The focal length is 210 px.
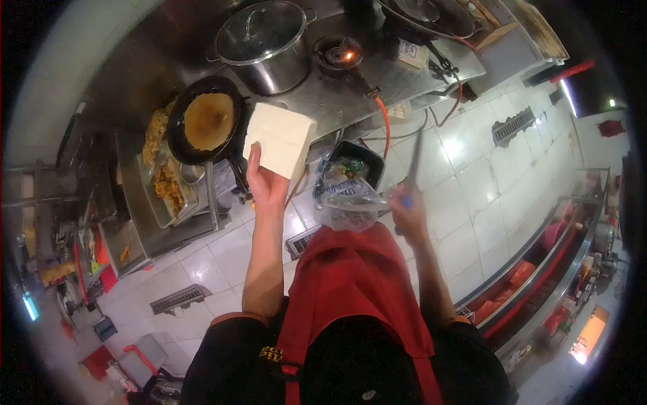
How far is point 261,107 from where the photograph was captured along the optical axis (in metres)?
0.35

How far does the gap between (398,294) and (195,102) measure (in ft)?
2.80

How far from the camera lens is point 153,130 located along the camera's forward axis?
0.64 metres

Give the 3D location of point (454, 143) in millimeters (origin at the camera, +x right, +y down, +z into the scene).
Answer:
(1083, -479, 1362)

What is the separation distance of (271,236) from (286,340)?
0.679 ft

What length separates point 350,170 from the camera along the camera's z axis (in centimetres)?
105.8

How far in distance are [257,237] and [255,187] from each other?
9.7 centimetres

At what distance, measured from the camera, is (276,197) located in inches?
15.54

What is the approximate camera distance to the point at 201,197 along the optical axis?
797 mm

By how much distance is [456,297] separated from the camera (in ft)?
4.58

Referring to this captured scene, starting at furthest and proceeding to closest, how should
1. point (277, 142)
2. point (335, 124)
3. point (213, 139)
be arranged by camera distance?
1. point (335, 124)
2. point (213, 139)
3. point (277, 142)

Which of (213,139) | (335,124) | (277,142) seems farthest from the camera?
(335,124)

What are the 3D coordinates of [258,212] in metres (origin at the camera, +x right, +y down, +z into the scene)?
(-0.117, 0.017, 0.390)

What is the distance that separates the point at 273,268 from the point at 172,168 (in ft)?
2.41

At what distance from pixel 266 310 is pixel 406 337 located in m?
0.26

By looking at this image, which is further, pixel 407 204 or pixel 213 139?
pixel 213 139

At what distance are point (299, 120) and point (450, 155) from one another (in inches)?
59.05

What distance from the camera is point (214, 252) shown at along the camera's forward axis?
4.780 feet

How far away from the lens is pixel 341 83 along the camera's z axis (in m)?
0.73

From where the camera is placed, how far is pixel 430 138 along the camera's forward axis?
1.38 m

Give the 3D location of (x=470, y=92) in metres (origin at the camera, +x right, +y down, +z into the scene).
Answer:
(1.267, -0.931, 1.203)
